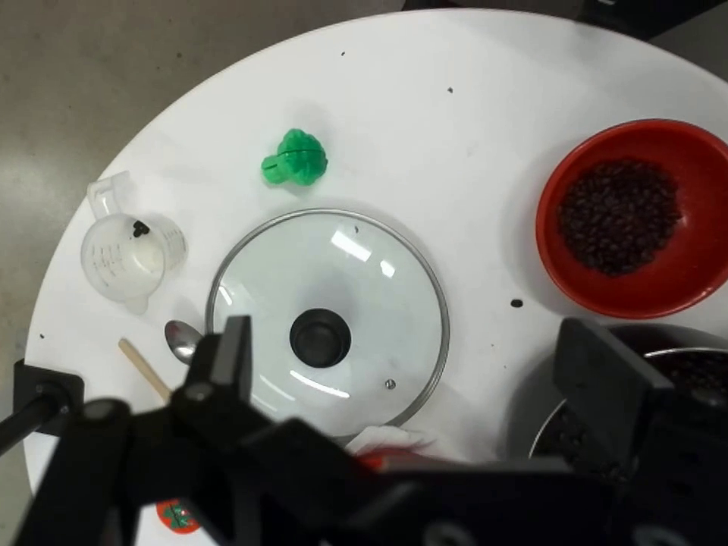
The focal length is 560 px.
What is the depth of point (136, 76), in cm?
132.2
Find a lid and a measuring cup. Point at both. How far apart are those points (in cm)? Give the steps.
Lid: pixel (331, 283), depth: about 56.6 cm
Measuring cup: pixel (133, 247), depth: about 59.3 cm
Difference across the image: about 21.3 cm
Depth difference = 59.3 - 56.6 = 2.7 cm
Total distance = sqrt(difference across the image^2 + depth difference^2) = sqrt(21.3^2 + 2.7^2) = 21.5 cm
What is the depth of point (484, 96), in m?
0.509
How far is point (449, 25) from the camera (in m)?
0.502
